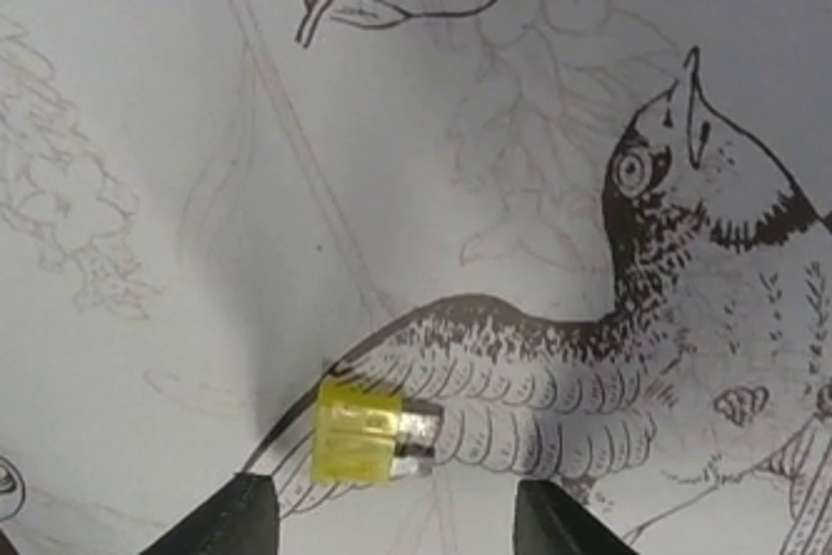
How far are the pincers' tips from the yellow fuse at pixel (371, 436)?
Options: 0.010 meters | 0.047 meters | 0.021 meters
0.010 meters
